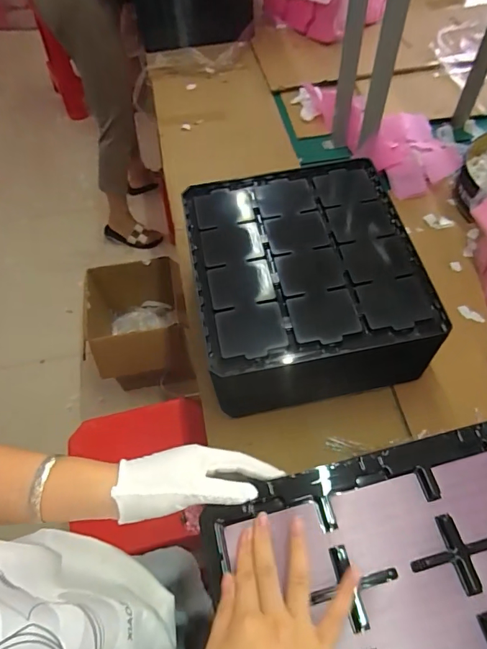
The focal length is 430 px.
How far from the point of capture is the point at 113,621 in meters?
0.307

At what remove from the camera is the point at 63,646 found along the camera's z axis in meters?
0.255

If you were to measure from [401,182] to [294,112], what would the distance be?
0.433m

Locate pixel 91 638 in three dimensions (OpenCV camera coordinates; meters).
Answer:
(-0.101, 0.209, 0.278)

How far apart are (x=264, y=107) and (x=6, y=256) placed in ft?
5.852

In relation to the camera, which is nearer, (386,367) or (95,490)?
(95,490)

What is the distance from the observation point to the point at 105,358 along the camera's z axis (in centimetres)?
135.5

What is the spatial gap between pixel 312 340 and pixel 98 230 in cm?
198.2

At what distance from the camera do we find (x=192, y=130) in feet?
4.064

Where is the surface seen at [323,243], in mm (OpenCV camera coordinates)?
(132, -130, 695)

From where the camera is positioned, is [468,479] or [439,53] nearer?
[468,479]

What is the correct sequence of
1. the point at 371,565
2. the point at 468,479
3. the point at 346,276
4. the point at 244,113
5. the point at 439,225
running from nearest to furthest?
the point at 371,565 → the point at 468,479 → the point at 346,276 → the point at 439,225 → the point at 244,113

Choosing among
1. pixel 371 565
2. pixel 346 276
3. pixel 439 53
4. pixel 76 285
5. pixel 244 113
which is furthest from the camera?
pixel 76 285

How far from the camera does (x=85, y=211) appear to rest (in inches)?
97.45

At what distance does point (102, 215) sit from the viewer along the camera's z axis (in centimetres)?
238.1

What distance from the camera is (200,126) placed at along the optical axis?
123.4 centimetres

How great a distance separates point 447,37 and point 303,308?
140.1 centimetres

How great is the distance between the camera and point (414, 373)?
691 millimetres

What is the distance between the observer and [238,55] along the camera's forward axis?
1447 mm

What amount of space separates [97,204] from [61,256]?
0.374 meters

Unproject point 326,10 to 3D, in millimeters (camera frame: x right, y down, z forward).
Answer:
(283, -1041, 1485)

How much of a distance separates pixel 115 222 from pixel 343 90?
3.894ft

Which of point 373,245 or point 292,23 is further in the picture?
point 292,23
